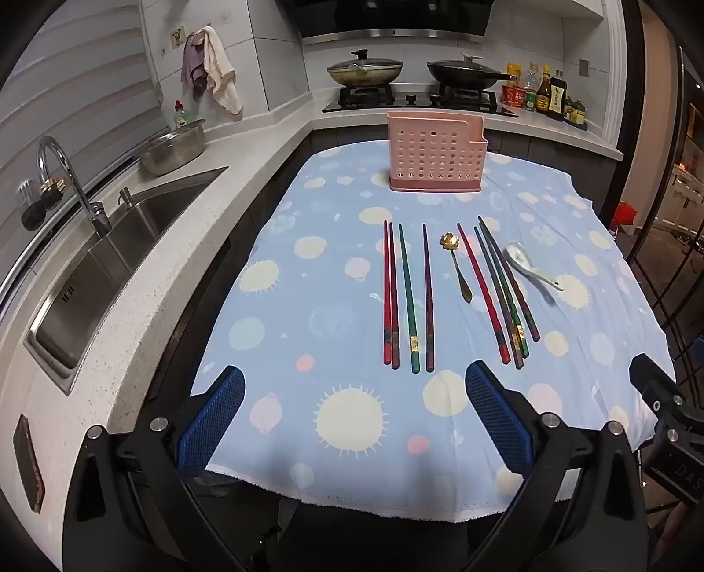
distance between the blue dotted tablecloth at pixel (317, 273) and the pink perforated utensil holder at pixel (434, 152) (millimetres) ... 296
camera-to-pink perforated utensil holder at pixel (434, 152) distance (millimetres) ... 419
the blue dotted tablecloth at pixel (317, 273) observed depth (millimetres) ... 356
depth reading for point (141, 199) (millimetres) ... 585
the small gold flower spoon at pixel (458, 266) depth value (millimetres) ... 339
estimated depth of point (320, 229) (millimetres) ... 421
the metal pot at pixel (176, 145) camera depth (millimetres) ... 619
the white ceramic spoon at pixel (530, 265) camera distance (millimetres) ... 320
